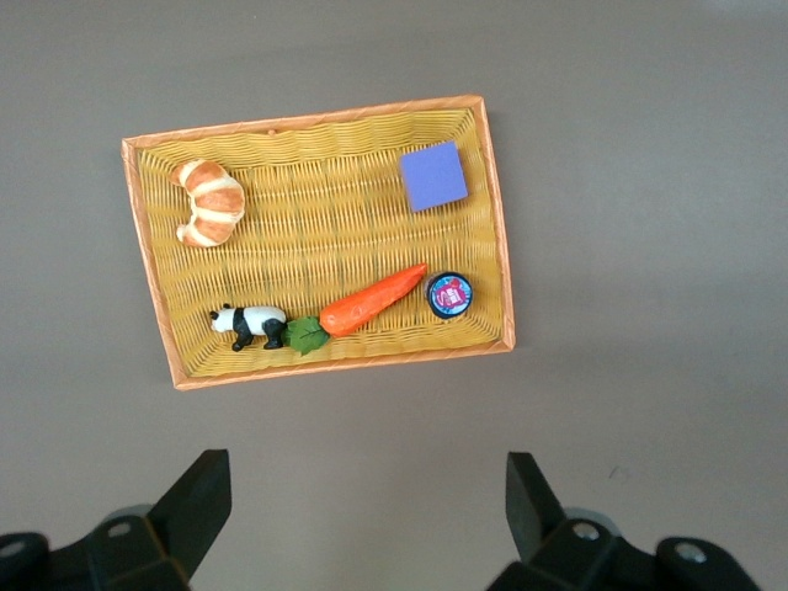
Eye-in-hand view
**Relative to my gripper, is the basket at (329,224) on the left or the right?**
left

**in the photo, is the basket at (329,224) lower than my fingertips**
no

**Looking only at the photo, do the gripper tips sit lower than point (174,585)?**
no

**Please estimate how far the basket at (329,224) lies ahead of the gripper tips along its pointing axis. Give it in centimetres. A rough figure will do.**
42 cm

